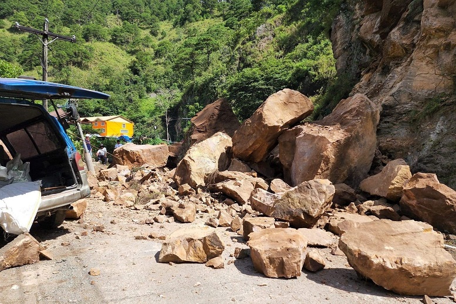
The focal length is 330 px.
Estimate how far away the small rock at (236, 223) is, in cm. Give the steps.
Opposite edges: (236, 215), (236, 232)
True size ≈ 23.5 cm
Apparent size = 232 - 215 = 17 px
Depth = focal length · true size / apparent size = 330 · 23.5 / 17 = 456.2 cm
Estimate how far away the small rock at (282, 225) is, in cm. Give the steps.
Opposite edges: (274, 224), (289, 224)
True size ≈ 20.8 cm
Apparent size = 289 - 274 = 15 px
Depth = focal length · true size / apparent size = 330 · 20.8 / 15 = 457.6 cm
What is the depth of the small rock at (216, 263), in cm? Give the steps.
Opposite edges: (205, 264), (224, 264)
True size ≈ 20.1 cm
Apparent size = 224 - 205 = 19 px
Depth = focal length · true size / apparent size = 330 · 20.1 / 19 = 349.1 cm
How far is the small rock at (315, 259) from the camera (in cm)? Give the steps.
Opposite edges: (314, 249), (314, 272)
True size ≈ 24.4 cm
Apparent size = 272 - 249 = 23 px
Depth = focal length · true size / apparent size = 330 · 24.4 / 23 = 350.1 cm
